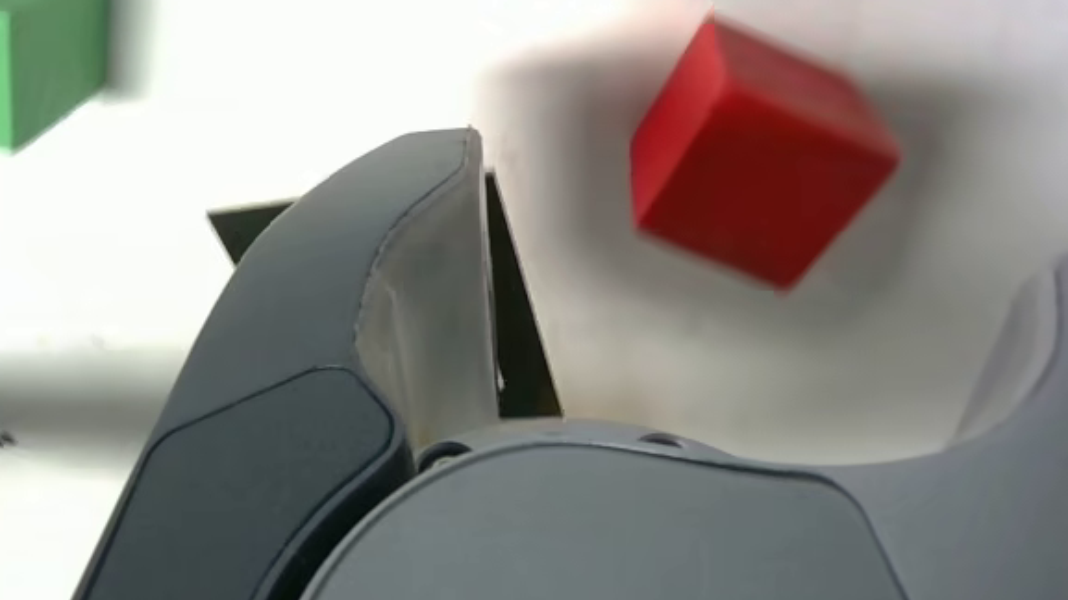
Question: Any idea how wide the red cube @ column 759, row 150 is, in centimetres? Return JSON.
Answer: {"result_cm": 5.3}

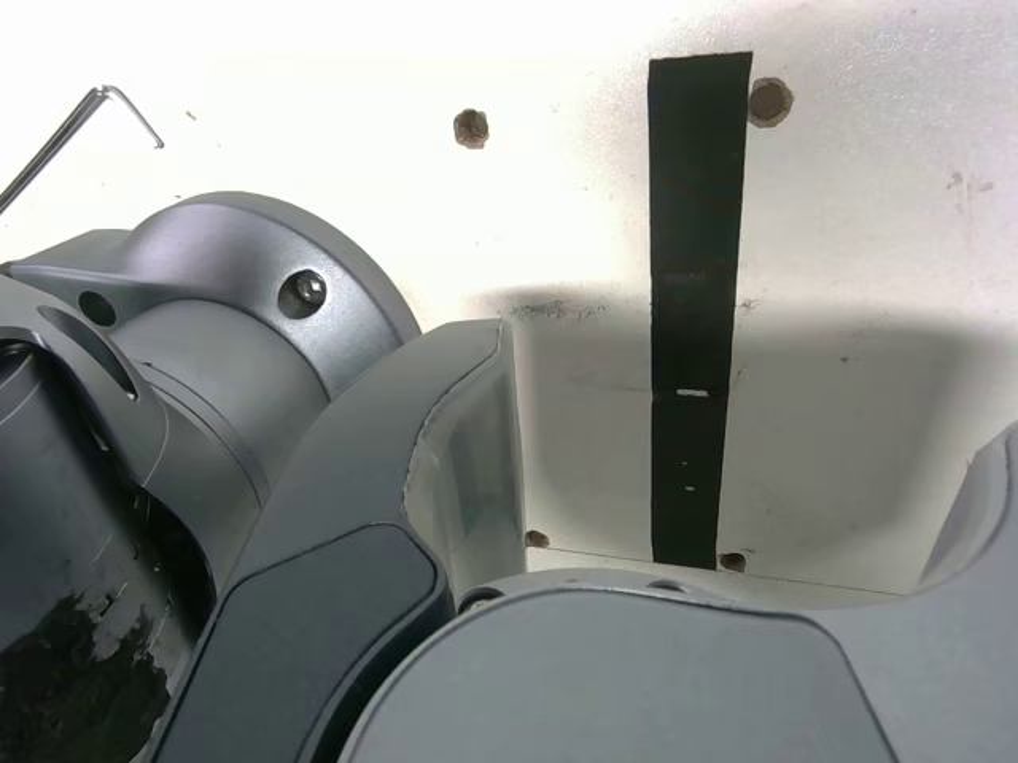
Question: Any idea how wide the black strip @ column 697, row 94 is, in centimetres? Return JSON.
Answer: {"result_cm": 1.9}

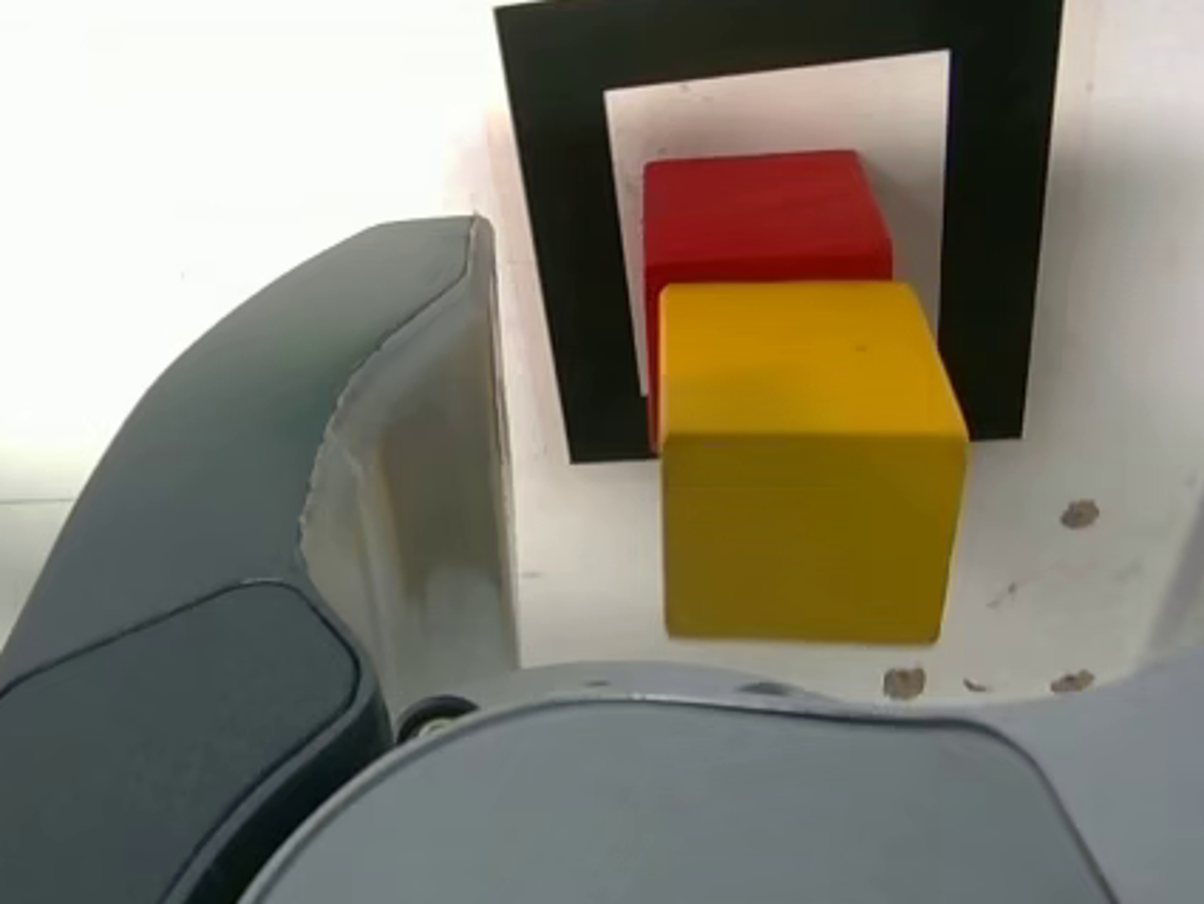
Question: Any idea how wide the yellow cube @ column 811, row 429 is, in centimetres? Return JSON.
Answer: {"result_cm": 3.9}

